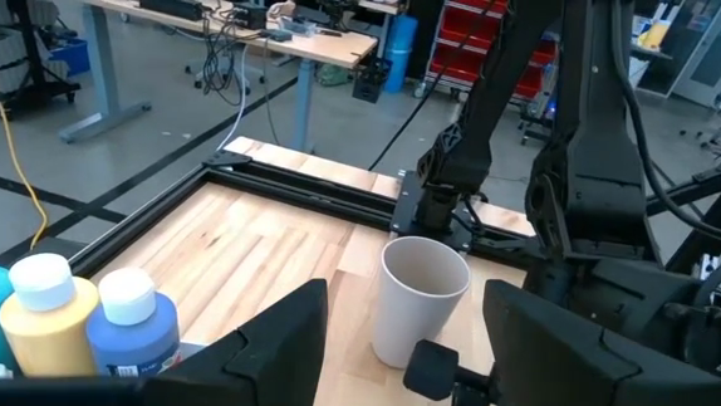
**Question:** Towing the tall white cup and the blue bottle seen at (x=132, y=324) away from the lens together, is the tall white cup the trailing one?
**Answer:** no

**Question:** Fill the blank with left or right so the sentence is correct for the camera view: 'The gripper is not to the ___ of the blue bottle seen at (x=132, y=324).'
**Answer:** left

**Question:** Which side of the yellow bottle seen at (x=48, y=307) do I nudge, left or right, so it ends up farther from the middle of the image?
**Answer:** right

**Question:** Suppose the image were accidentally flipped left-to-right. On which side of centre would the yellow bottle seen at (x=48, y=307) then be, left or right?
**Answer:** right

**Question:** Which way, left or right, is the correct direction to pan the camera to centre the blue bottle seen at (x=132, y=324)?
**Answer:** left

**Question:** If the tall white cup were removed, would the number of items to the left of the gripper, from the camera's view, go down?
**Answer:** no

